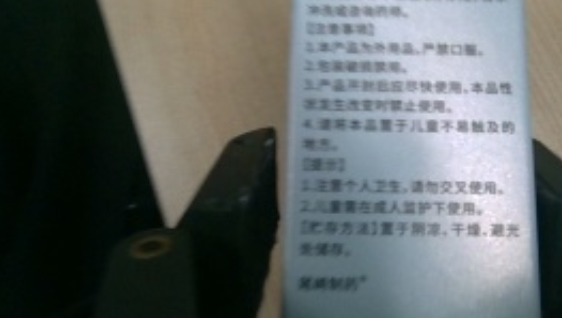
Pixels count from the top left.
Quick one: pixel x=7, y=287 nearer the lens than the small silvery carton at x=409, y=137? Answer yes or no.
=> no
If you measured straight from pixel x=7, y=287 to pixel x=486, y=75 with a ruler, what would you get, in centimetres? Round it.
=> Estimated: 17 cm.
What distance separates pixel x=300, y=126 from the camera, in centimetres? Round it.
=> I'd say 7 cm.
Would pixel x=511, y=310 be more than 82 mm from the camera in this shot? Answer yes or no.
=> no
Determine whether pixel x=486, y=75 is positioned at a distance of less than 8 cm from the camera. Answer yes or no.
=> yes
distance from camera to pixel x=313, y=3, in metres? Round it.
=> Somewhere near 0.07 m.
